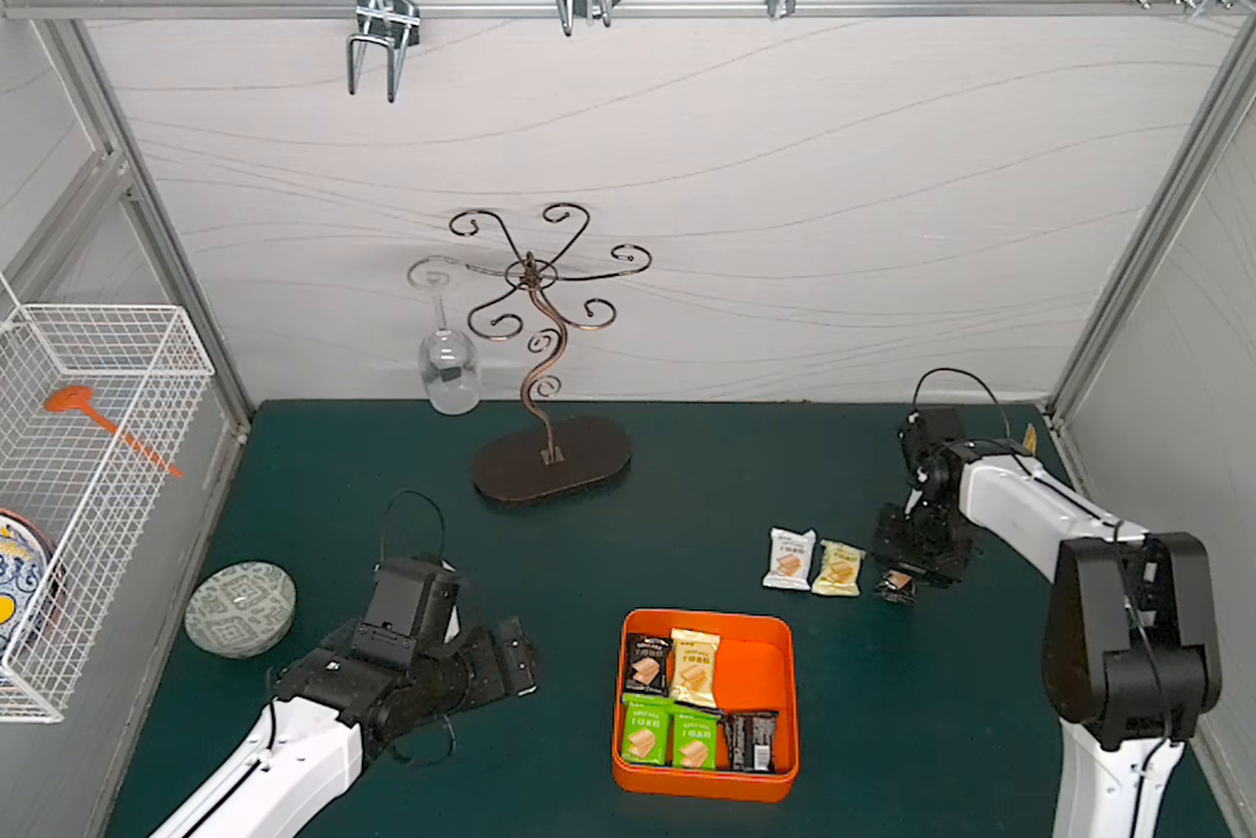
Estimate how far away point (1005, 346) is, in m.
1.216
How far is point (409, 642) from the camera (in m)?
0.640
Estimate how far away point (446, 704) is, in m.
0.715
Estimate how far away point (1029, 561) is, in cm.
67.9
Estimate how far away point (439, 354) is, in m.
0.954
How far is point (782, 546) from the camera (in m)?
1.071
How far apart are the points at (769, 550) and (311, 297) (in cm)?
66.5
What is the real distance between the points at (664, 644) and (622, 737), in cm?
12.6
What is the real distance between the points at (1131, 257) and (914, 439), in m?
0.449
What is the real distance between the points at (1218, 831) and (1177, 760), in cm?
37.8
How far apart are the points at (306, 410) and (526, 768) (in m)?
0.644
